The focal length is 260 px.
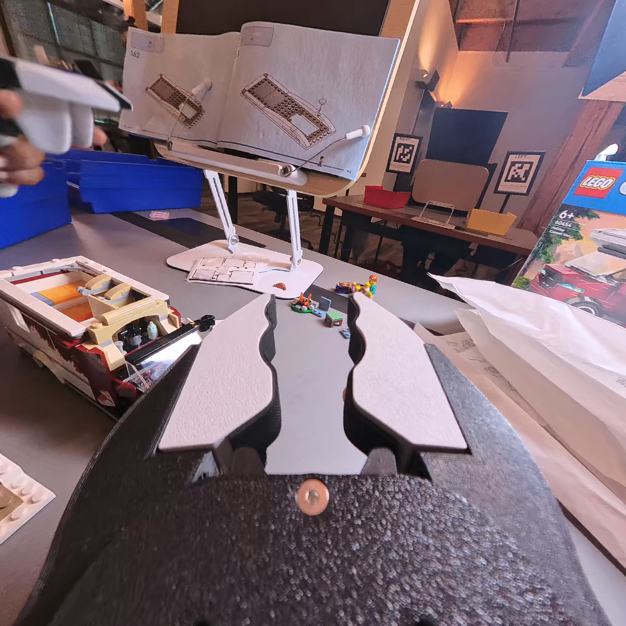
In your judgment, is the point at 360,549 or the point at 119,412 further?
the point at 119,412

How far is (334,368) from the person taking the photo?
262 millimetres

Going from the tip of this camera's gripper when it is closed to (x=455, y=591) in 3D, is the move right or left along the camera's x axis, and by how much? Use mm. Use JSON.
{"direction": "right", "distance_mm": 22}

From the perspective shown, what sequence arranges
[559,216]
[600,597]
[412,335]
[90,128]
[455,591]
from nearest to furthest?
[455,591] → [412,335] → [600,597] → [90,128] → [559,216]

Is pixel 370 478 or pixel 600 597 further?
pixel 600 597

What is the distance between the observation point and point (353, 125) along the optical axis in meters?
0.268

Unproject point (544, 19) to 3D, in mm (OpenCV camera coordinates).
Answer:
(3296, -4177, 3737)

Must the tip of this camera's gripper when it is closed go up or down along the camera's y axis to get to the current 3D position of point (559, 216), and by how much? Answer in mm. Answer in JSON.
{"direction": "up", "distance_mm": 115}

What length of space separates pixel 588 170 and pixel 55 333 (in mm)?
535

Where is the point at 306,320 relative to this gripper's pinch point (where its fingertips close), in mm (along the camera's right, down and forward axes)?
(-7, 18, 186)

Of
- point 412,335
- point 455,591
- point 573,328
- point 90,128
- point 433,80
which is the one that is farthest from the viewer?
point 433,80

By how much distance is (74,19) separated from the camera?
3.895 meters

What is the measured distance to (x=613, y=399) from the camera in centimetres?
19.0

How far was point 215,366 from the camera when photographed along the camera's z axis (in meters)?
0.084

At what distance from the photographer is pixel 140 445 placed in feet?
0.203

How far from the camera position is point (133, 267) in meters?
0.379

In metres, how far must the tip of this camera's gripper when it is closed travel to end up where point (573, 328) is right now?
0.203

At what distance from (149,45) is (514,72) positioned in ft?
19.573

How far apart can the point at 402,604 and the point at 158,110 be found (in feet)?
1.657

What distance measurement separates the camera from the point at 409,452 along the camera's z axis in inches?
2.45

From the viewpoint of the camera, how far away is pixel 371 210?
153.1 cm

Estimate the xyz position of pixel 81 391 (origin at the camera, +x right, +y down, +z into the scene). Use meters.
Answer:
(-0.167, 0.057, 0.190)

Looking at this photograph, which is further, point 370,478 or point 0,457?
point 0,457

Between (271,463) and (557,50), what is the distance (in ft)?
19.558

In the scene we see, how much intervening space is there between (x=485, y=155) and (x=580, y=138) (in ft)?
3.818

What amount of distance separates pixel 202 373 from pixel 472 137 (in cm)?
160.1

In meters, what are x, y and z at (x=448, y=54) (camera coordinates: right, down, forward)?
(2.234, -4.251, 4.321)
